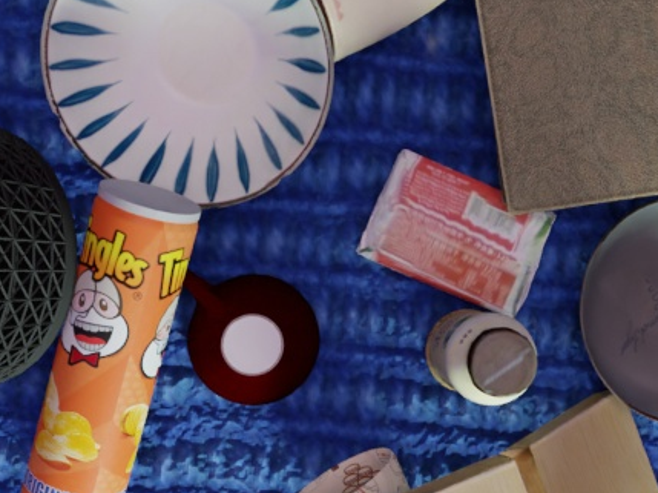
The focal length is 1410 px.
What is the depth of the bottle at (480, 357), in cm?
87.9
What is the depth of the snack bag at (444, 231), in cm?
93.6
